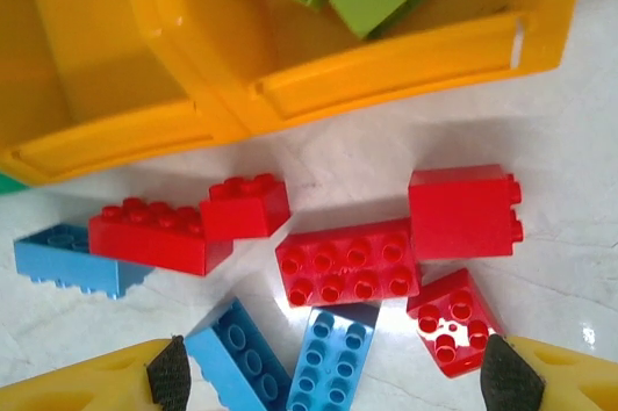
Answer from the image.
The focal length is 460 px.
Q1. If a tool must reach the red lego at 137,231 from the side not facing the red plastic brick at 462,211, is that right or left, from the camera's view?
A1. left

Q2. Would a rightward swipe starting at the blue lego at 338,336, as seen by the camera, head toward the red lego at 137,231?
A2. no

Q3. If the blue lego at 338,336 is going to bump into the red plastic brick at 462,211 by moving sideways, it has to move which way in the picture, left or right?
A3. right

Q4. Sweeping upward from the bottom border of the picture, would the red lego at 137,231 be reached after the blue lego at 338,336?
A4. yes

